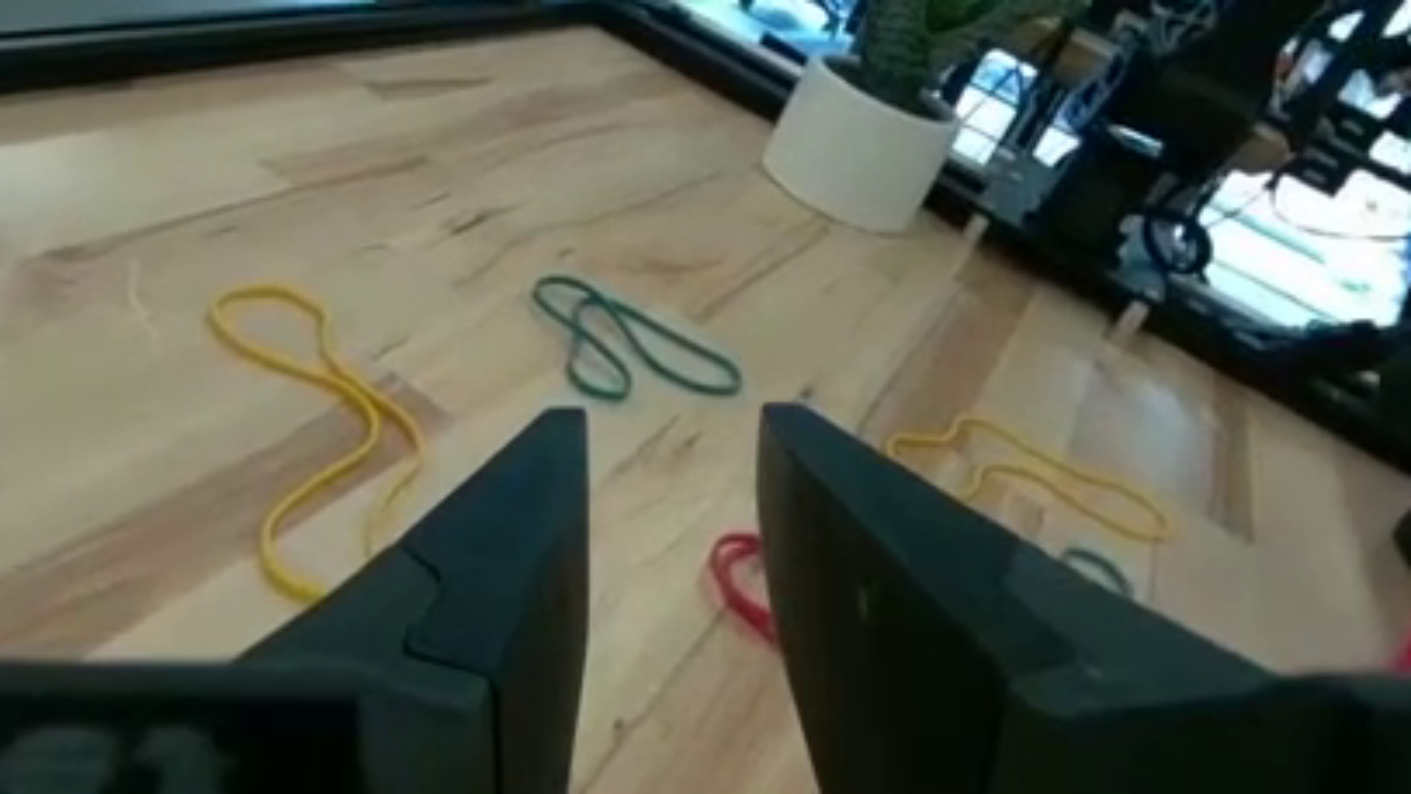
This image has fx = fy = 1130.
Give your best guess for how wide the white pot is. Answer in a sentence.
I'd estimate 3.8 inches.
